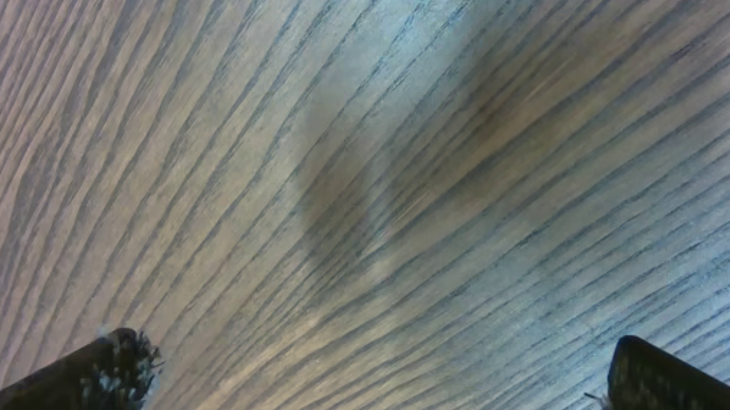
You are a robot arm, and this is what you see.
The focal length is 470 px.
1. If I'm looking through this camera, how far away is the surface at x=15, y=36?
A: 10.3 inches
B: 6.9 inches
B: 6.9 inches
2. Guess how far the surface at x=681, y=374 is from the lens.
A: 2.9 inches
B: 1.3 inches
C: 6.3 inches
A: 2.9 inches
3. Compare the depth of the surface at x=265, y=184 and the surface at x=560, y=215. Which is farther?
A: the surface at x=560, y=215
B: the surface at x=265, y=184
B: the surface at x=265, y=184
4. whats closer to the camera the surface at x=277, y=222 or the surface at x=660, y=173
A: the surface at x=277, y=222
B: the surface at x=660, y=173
B: the surface at x=660, y=173
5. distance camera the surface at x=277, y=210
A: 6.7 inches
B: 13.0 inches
A: 6.7 inches
